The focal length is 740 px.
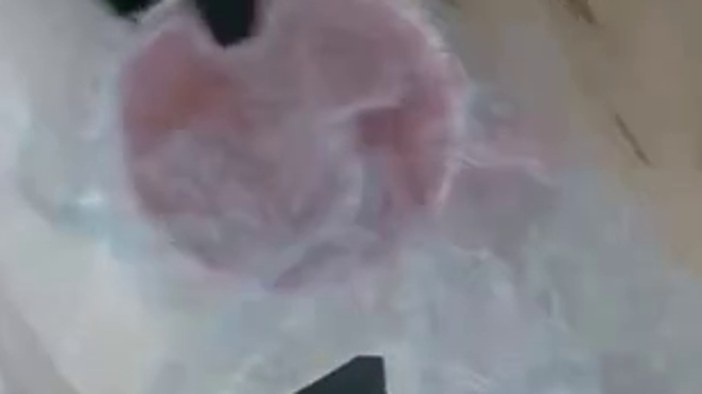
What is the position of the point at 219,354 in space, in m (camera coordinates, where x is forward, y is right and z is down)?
(0.292, -0.048, 0.061)

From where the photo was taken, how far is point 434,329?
0.883 ft

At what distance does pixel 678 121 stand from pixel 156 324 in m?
0.21

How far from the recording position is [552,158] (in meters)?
0.26

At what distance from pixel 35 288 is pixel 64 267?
0.01 metres

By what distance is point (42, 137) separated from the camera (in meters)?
0.31

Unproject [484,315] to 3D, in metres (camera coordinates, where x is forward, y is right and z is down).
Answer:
(0.265, 0.049, 0.043)

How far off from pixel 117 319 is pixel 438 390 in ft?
0.41

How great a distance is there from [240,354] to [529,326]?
111mm

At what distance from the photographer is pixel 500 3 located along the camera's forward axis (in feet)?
0.87

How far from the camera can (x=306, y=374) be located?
28.4 cm

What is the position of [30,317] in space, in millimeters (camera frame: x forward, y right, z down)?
(300, -117, 46)

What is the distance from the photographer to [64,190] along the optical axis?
0.999 feet

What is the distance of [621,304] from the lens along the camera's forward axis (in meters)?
0.25

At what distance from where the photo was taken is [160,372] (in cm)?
29.8

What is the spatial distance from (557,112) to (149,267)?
0.16 m

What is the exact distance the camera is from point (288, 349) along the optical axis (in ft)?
0.94

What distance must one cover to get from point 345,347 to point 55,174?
128 mm
